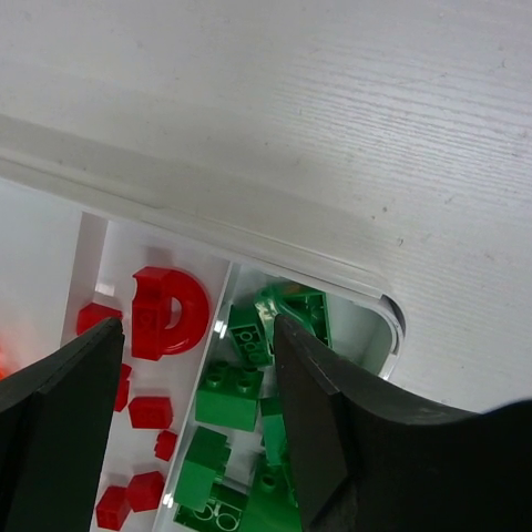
Sorting the image centre and the small red lego at 145,490 by x descending, which comes first, the object or the centre?
1. the centre 2. the object
=> 1. the centre
If the small red lego at 145,490 and the small green lego at 248,338 are sorted by x with reverse=False, which ends up last, the small red lego at 145,490 or the small green lego at 248,338?
1. the small red lego 2. the small green lego
=> 2. the small green lego
If y coordinates were measured upward from the bottom edge of the photo, which of the small green lego at 248,338 or the small red lego at 145,490 would have the larger y?
1. the small red lego 2. the small green lego
=> 2. the small green lego
